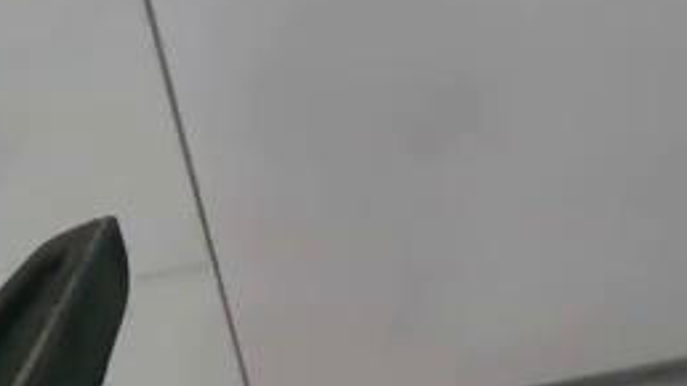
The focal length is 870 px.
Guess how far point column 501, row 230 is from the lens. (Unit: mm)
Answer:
528 millimeters
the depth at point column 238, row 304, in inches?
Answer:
21.0 inches
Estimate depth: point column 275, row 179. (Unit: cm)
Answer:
46.6 centimeters
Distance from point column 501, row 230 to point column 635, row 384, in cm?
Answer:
34.6 centimeters
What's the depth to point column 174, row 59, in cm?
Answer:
40.3 centimeters
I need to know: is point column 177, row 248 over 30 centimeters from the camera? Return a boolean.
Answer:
True
